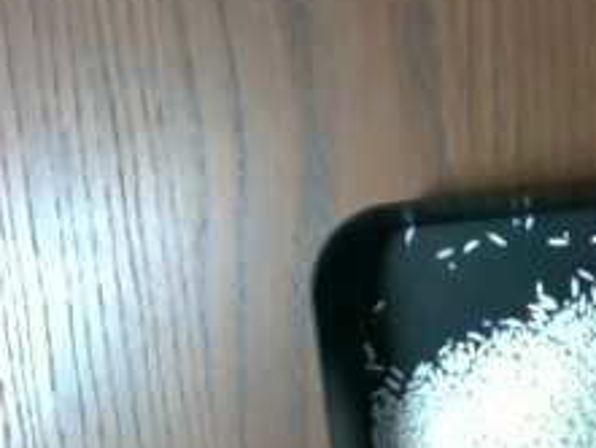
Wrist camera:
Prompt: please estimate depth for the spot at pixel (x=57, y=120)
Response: 312 millimetres

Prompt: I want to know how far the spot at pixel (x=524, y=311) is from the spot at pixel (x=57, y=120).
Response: 165 millimetres

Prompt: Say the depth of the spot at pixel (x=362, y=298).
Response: 299 millimetres

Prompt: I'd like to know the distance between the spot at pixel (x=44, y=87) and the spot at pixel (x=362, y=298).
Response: 122 millimetres

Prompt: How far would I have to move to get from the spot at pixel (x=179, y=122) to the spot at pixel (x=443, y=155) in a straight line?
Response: 87 millimetres

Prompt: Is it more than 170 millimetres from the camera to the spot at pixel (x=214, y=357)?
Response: Yes

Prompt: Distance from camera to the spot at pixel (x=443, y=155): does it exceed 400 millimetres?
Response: No

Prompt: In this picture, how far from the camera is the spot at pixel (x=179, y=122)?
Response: 307 millimetres

